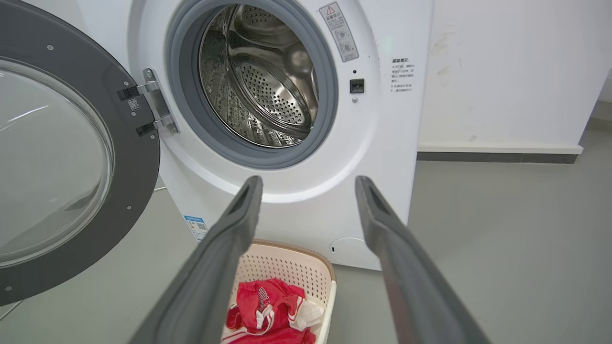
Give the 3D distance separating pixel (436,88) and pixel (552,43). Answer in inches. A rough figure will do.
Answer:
About 14 in.
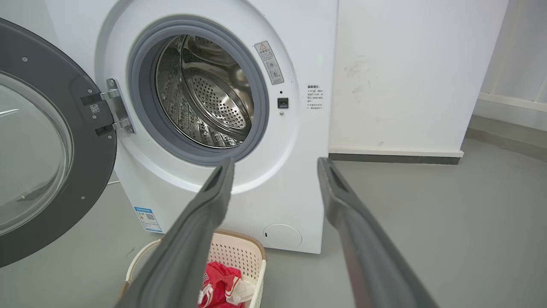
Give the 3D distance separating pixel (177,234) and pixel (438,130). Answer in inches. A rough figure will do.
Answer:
About 48 in.
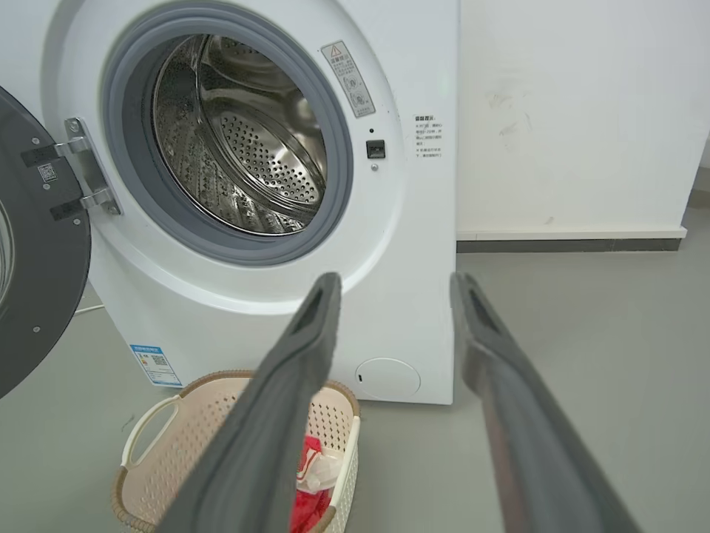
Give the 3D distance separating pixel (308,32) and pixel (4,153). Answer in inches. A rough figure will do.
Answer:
About 15 in.
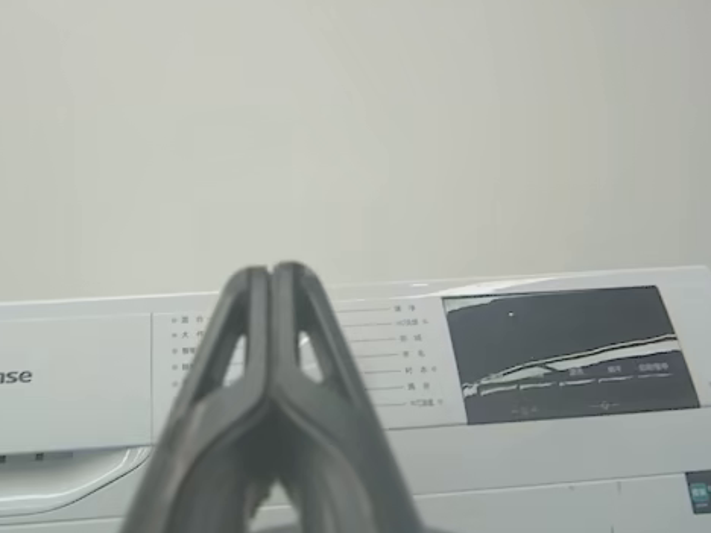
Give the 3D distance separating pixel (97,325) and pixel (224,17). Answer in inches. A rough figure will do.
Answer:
About 28 in.
